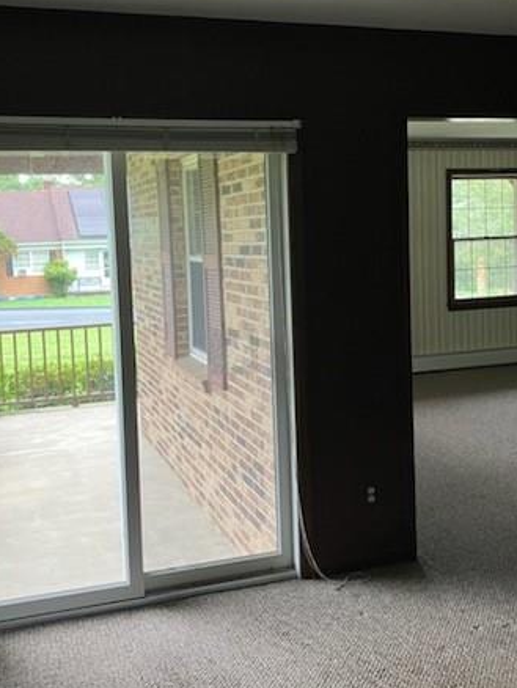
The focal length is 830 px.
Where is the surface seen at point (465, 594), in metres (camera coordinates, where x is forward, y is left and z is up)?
(3.48, -0.86, -1.04)

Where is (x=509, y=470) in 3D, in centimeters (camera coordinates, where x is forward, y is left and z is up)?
(515, -156, -78)

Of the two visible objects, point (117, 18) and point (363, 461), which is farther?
point (363, 461)

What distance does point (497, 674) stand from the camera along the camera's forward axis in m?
2.86

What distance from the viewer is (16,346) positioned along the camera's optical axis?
3370 mm

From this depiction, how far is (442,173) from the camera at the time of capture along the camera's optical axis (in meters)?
8.15

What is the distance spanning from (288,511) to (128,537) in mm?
711

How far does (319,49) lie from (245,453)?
71.1 inches

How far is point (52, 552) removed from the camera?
3.50m

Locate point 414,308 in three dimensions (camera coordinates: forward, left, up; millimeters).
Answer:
(8190, -1542, 353)

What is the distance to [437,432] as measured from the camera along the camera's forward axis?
6.11 meters

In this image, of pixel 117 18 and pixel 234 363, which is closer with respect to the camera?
pixel 117 18

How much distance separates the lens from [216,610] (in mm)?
3427

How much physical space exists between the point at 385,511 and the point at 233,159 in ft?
5.65

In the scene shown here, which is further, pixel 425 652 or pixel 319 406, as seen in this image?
pixel 319 406

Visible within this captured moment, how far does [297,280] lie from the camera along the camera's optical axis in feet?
11.6

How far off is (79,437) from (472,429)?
139 inches

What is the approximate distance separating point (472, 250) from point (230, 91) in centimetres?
560

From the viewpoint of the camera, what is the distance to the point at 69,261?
3.40 meters

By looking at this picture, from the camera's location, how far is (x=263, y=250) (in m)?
3.64

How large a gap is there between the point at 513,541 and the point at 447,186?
493 centimetres
